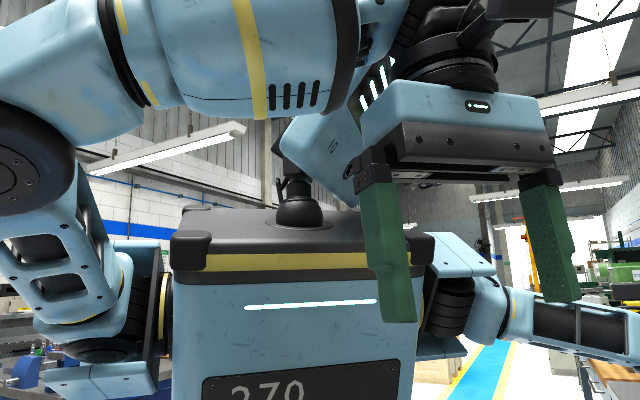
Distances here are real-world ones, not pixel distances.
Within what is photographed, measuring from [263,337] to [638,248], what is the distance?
229.08 inches

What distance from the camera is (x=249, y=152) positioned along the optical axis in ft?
28.440

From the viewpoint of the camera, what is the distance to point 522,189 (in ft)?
0.884

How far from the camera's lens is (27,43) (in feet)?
0.692

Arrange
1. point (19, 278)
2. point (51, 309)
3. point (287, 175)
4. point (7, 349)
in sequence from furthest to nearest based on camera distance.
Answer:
point (7, 349) > point (287, 175) > point (51, 309) > point (19, 278)

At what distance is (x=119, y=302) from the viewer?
0.433 metres

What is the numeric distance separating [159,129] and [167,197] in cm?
118.6

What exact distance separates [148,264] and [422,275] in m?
0.394

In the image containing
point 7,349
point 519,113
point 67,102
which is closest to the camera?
point 67,102

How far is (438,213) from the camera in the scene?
16.162m

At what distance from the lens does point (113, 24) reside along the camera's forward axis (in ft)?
0.687

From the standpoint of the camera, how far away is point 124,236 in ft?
18.685

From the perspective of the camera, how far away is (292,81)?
0.755ft

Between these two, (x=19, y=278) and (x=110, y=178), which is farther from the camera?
(x=110, y=178)

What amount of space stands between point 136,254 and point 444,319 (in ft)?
1.544

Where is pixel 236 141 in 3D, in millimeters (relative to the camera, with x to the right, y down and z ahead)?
(-1813, -1270, 8315)

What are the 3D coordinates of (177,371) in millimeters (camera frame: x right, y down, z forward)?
(-171, 206, 459)

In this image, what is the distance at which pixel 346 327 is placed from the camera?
502 millimetres

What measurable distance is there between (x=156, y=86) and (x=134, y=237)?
627.2 cm

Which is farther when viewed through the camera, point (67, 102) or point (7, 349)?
point (7, 349)

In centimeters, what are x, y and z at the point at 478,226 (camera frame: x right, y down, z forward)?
(633.6, 105.9, 1531.1)

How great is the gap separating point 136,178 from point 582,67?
993.2 cm

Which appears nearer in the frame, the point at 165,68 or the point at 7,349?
the point at 165,68
